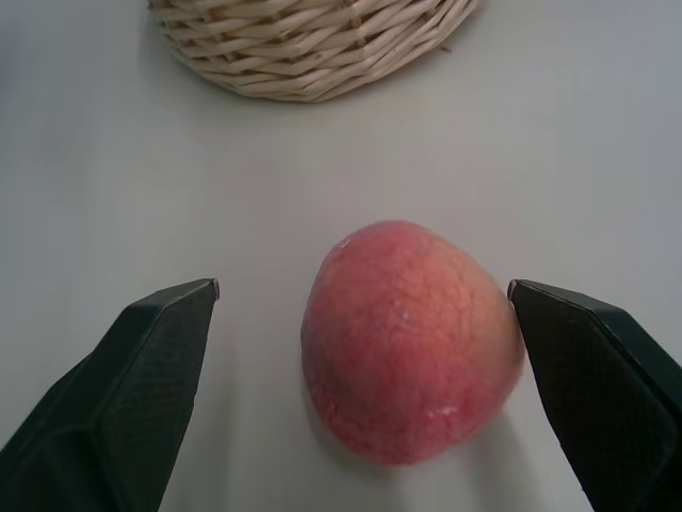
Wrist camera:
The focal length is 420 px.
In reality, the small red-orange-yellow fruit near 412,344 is 49 mm wide.
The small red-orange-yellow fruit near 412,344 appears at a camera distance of 80 mm.
